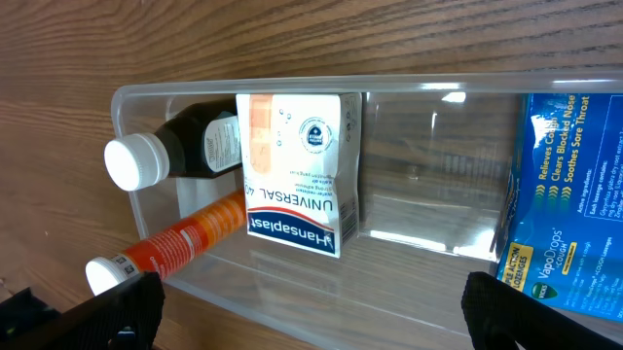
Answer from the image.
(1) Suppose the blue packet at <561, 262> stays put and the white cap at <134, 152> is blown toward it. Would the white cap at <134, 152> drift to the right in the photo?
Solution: yes
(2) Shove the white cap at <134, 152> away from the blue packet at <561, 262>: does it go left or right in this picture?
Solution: left
